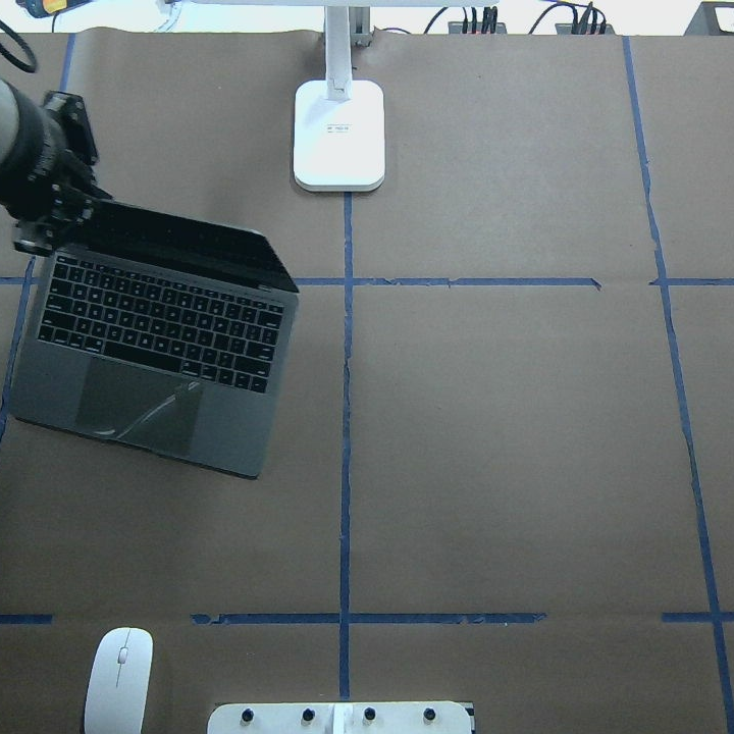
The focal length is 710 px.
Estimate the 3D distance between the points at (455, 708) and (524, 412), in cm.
32.8
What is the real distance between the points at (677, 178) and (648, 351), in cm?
26.1
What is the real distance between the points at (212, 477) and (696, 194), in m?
0.721
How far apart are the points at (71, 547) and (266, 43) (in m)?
0.734
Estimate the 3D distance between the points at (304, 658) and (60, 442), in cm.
36.7
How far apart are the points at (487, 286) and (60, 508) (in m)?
0.566
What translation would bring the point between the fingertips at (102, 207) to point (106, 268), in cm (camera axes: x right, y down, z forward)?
-6.5, 2.9, 18.9
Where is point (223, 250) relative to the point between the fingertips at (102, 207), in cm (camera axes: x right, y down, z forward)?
7.1, 0.7, 18.9
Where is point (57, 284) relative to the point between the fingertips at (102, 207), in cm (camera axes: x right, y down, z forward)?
-12.4, 4.7, 19.5
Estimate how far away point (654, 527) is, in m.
0.793
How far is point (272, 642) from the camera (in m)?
0.745
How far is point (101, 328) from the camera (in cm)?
82.3
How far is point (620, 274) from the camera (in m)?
0.902
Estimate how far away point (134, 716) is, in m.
0.701
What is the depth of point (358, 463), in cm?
81.6
